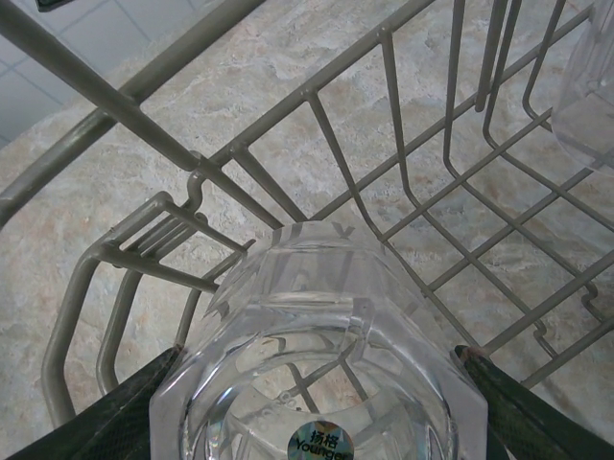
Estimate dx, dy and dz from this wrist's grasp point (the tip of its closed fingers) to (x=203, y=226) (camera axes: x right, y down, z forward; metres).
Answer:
(-0.041, -0.036, 0.042)

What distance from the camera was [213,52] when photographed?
366 mm

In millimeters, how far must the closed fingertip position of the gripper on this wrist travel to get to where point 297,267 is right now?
26

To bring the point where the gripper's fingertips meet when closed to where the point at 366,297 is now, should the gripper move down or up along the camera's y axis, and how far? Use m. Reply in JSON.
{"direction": "up", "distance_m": 0.020}

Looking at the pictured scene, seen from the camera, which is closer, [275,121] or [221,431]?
[221,431]

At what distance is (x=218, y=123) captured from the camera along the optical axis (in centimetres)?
33.4

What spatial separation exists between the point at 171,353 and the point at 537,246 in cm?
22.4

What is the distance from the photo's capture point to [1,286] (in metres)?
0.342

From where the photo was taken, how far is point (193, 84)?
0.358 meters

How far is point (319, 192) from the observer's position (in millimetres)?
284

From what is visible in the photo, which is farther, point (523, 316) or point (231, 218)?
point (231, 218)

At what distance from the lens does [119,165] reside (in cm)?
35.1

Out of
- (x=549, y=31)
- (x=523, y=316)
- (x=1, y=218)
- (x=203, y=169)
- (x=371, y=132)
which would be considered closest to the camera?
(x=1, y=218)

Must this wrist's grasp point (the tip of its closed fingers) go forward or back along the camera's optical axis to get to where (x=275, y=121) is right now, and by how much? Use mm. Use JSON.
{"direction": "forward", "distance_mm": 23}

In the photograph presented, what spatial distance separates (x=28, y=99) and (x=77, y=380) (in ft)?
1.124

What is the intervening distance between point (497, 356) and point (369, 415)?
0.535ft

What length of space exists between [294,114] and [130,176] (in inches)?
6.33

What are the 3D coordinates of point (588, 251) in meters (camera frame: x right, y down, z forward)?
(0.165, 0.012, 0.221)

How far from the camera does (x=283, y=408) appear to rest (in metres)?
0.090

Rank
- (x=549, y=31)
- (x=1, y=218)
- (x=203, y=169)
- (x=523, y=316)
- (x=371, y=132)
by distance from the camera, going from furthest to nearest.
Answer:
(x=371, y=132) → (x=523, y=316) → (x=549, y=31) → (x=203, y=169) → (x=1, y=218)

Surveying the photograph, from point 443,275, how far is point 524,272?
1.85 inches

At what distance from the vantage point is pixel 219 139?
0.327 metres

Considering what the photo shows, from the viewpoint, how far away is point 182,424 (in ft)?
0.250

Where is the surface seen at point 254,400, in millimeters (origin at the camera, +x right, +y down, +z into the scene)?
(-13, 39, 87)

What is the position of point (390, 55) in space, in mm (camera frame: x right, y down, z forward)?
(27, -58, 124)

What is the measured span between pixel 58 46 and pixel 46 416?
326 mm

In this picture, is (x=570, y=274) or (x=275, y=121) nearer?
(x=275, y=121)
